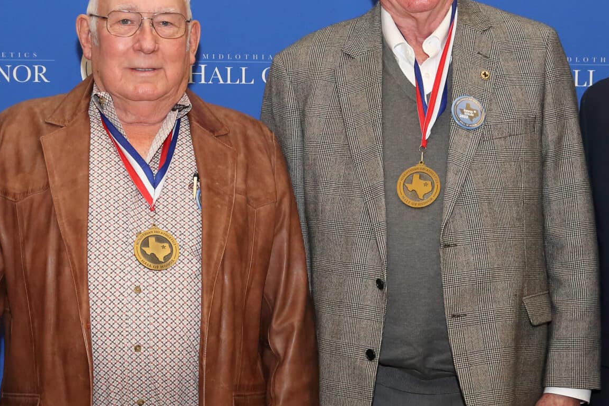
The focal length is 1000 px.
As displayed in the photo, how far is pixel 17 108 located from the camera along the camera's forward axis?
7.91ft

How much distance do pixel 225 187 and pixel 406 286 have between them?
506mm

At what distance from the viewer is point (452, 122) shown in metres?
2.45

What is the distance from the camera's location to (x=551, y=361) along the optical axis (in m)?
2.50

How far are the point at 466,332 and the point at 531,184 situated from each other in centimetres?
41

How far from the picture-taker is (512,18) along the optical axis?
262 centimetres

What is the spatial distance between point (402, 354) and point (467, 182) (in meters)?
0.45

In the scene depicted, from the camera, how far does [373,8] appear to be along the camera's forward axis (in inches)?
111

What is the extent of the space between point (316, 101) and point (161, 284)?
0.64 meters

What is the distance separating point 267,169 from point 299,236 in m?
0.18

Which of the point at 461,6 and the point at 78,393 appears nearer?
the point at 78,393

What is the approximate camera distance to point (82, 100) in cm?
240

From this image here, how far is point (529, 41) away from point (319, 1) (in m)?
0.98

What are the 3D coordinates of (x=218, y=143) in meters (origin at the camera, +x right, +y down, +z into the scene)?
(-0.21, -0.14, 2.39)

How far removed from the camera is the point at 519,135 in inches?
97.7

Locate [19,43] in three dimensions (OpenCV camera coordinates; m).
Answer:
(-0.94, -0.53, 3.28)

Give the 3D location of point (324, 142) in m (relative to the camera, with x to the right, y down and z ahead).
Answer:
(0.05, -0.15, 2.51)

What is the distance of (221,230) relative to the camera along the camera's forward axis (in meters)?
2.30

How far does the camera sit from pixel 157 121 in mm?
2408
